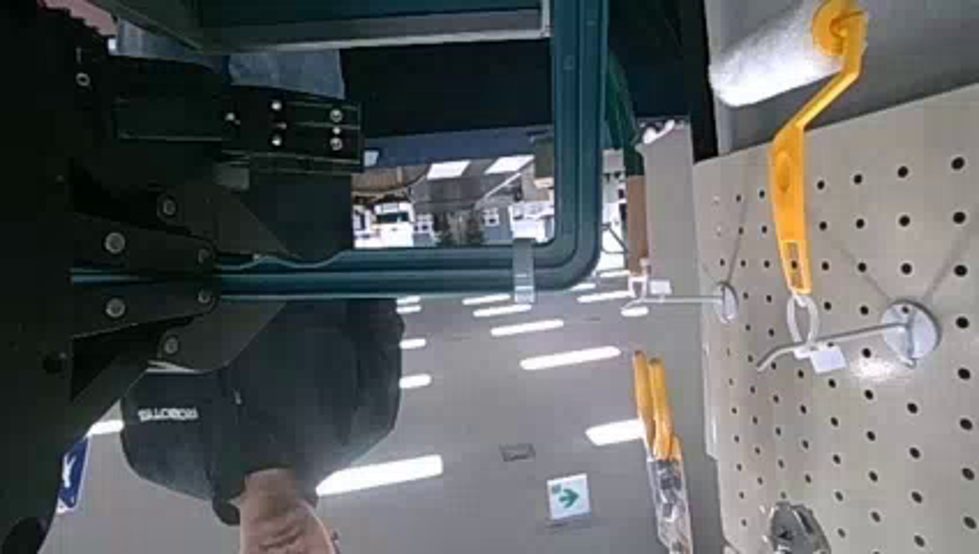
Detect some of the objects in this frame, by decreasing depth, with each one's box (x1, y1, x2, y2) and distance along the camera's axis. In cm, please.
- yellow handled tool: [633, 351, 681, 462], 45.3 cm
- white pegboard: [695, 88, 979, 554], 32.9 cm
- metal pegboard hook: [757, 295, 940, 372], 29.7 cm
- yellow paint roller: [709, 0, 868, 295], 24.3 cm
- yellow handled tool: [769, 0, 868, 295], 23.9 cm

